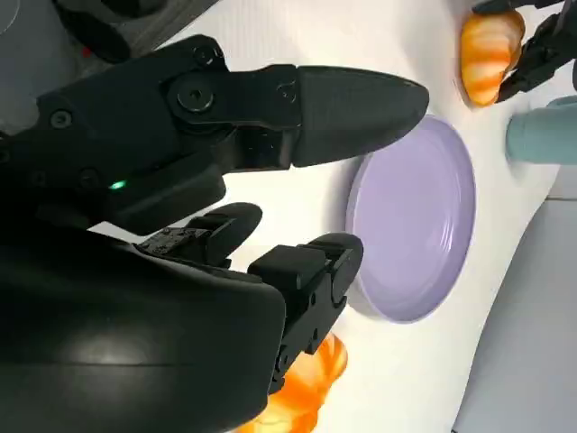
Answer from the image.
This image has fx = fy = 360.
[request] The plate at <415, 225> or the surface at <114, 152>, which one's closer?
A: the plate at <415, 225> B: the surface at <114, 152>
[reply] B: the surface at <114, 152>
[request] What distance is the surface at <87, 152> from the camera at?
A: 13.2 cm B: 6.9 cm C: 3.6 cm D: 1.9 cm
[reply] B: 6.9 cm
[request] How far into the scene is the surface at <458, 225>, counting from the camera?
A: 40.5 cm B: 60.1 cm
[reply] A: 40.5 cm
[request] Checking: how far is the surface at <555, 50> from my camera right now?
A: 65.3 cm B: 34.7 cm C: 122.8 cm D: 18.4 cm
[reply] B: 34.7 cm
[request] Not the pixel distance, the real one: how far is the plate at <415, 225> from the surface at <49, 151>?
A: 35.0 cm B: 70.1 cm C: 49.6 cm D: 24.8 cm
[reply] A: 35.0 cm
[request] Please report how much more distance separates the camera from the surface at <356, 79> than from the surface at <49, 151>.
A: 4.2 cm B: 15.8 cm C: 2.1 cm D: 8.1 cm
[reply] C: 2.1 cm
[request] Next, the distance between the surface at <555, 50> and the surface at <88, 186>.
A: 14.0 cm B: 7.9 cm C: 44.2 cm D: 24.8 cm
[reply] C: 44.2 cm
